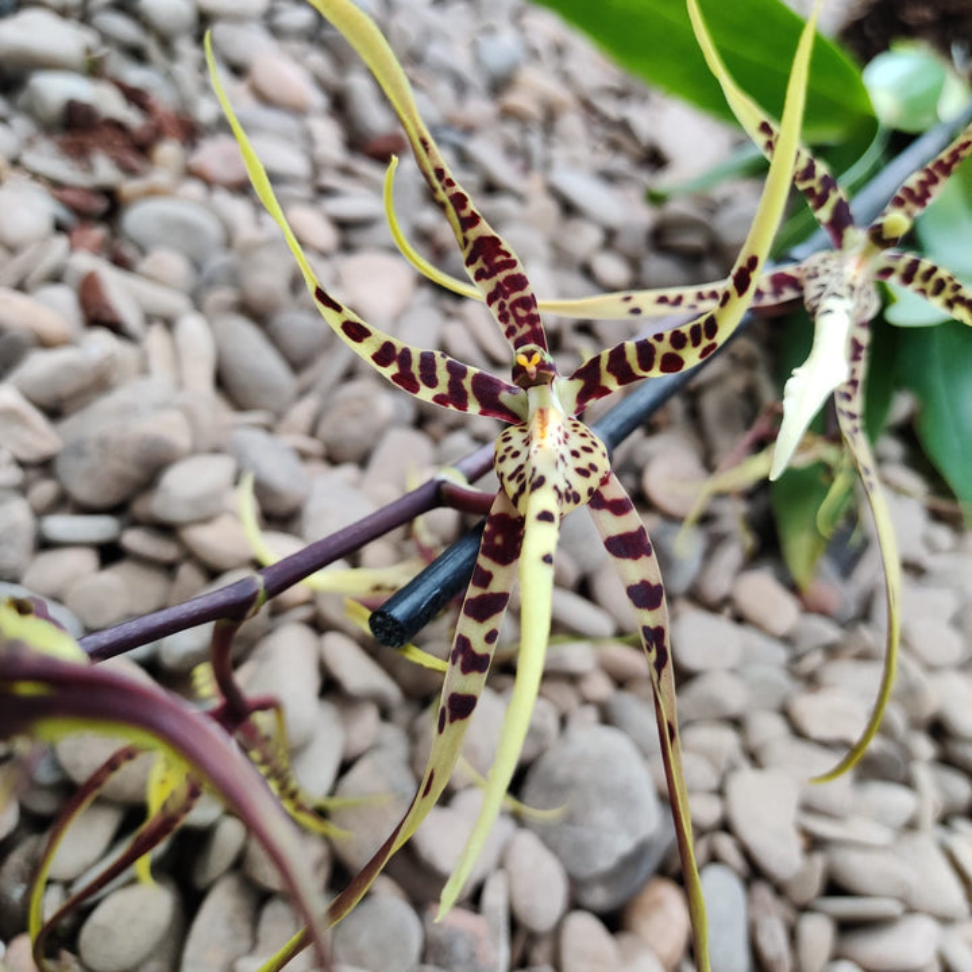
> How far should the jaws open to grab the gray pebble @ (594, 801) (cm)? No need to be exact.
About 4 cm
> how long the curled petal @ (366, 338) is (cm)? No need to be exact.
About 9 cm
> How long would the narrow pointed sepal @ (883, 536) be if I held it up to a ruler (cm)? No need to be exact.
About 9 cm
